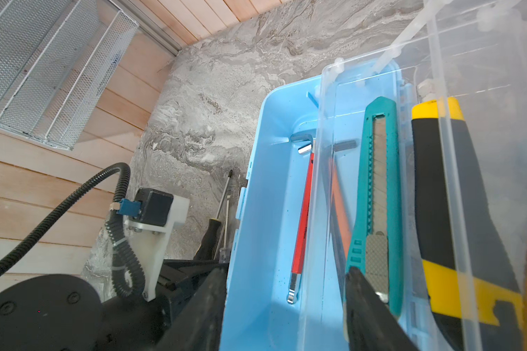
Prompt: Does the blue box at pixel <251, 232> sit left of your fingertips?
Response: yes

Prompt: Quick check: is the end effector to the left of the red hex key at pixel <302, 213>?
Response: yes

